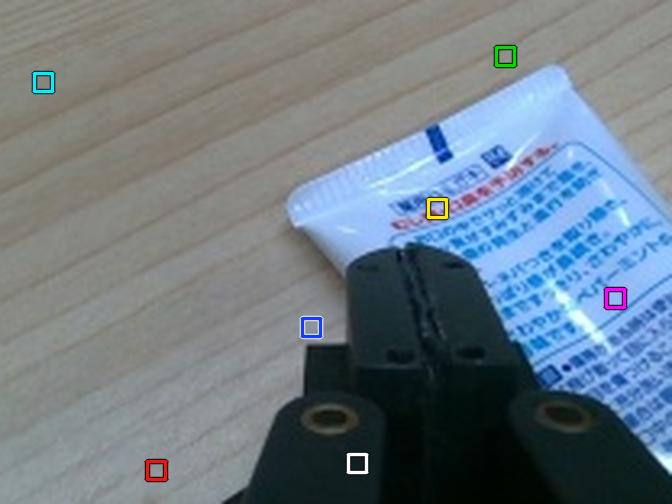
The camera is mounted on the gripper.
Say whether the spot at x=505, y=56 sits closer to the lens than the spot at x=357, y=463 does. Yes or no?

no

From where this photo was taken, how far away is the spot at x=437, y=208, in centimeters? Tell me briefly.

About 11.7 centimetres.

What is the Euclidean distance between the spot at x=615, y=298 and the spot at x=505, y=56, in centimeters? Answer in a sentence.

They're about 6.3 centimetres apart.

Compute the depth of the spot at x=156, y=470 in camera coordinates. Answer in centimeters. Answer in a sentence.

It's about 11.3 centimetres away.

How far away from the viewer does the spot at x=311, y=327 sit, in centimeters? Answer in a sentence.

I'd say 12.4 centimetres.

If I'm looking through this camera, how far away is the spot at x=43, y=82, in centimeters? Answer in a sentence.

I'd say 14.1 centimetres.

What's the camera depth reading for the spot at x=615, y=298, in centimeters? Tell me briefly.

11.1 centimetres or so.

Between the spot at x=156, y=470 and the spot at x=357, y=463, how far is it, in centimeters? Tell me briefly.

Roughly 5.9 centimetres in a straight line.

